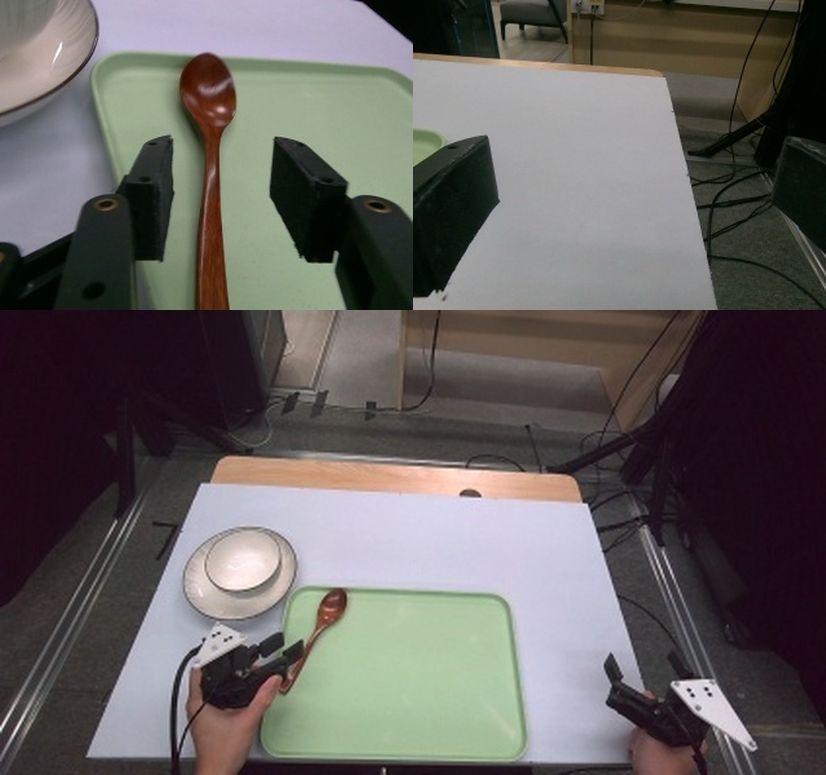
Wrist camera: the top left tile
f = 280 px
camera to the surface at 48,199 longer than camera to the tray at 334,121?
Nope.
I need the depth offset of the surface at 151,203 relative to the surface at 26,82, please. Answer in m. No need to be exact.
Around -0.07 m.
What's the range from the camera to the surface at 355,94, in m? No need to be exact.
Around 0.30 m.
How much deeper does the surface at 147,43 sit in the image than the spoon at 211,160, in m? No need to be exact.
Around 0.06 m.
